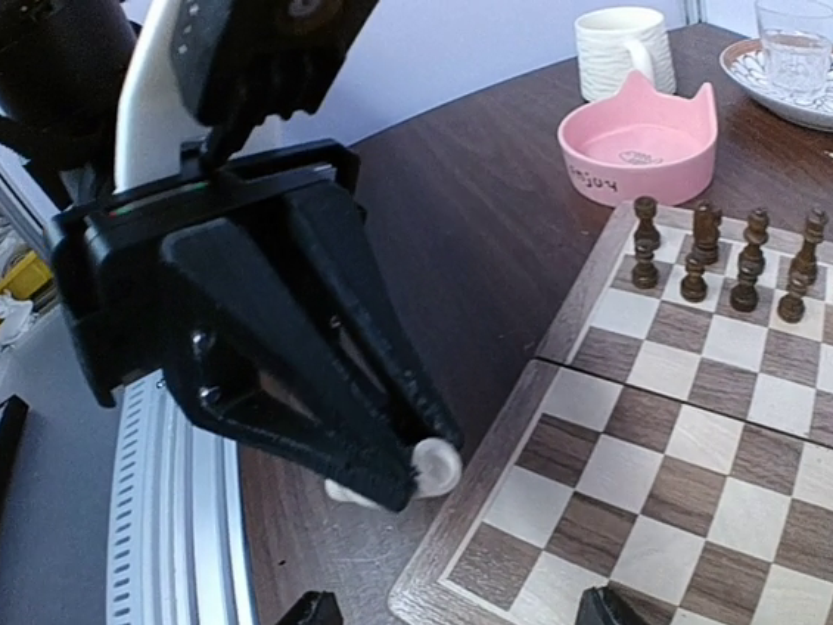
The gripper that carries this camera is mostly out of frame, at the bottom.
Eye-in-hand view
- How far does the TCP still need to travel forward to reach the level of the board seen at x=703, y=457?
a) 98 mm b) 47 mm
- a
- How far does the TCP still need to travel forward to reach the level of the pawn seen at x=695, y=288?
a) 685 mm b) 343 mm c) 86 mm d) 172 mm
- d
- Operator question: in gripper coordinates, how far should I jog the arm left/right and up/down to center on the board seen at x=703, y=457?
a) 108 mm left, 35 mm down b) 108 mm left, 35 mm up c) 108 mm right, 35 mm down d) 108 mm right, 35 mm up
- c
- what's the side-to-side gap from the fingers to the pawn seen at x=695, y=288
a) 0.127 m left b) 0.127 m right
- b
